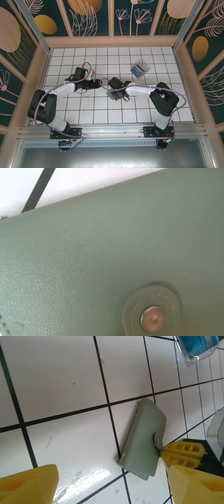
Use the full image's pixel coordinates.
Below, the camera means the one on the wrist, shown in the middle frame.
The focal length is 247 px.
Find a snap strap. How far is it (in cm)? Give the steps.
Location: (152, 323)
Opposite edges: (124, 329), (182, 328)
Size in the image = √((182 - 124)² + (329 - 328)²) = 58 px
Actual size ≈ 2.2 cm
Distance from the camera = focal length × actual size / size in the image = 247 × 2.2 / 58 = 9.4 cm
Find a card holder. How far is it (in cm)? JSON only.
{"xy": [121, 261], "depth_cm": 8.8}
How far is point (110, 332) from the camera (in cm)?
9.0
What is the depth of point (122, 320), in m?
0.09
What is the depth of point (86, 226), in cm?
8.6
